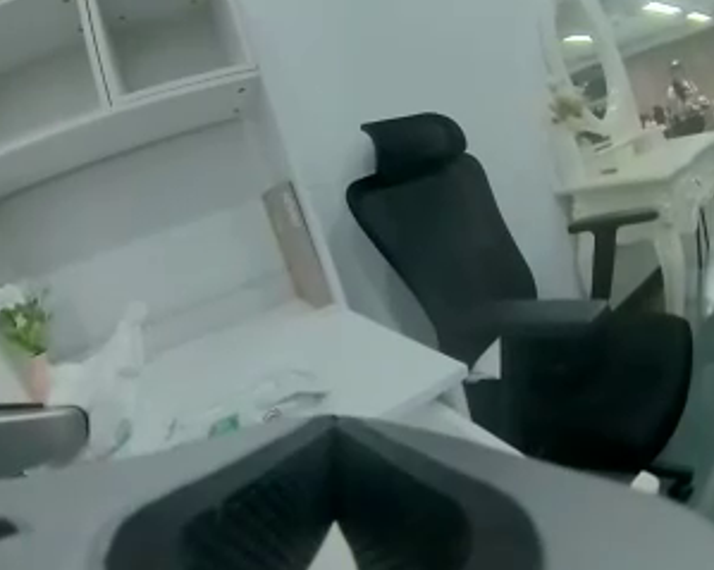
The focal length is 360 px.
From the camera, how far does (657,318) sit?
0.759 meters

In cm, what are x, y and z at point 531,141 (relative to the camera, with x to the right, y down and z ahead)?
(61.8, -49.3, 113.7)

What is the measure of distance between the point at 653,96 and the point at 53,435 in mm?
5216

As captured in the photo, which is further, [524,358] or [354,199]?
[354,199]

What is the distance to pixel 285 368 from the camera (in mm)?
545

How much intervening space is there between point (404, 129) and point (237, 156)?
425 millimetres

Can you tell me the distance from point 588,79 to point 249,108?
1.457 meters

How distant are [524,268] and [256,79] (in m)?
0.841

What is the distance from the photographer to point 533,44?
1114 mm

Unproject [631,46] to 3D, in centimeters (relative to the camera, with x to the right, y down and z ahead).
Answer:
(325.4, -269.1, 308.5)

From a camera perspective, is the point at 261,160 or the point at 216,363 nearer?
the point at 216,363

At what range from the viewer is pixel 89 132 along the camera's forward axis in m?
0.536

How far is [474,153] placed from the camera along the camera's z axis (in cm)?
103.9

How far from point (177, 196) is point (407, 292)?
2.101ft

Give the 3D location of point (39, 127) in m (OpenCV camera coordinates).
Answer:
(-0.739, -0.347, 0.619)

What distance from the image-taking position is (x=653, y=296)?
1.479 m

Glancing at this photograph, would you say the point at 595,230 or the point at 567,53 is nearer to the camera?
the point at 595,230

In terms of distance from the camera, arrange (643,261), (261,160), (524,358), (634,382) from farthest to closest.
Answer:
1. (643,261)
2. (261,160)
3. (634,382)
4. (524,358)

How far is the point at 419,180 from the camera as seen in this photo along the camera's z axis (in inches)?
35.45

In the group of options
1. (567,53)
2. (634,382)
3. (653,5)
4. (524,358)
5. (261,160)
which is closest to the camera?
(524,358)

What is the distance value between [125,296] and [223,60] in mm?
618

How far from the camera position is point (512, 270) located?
95.5 centimetres

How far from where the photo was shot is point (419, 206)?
87.4cm
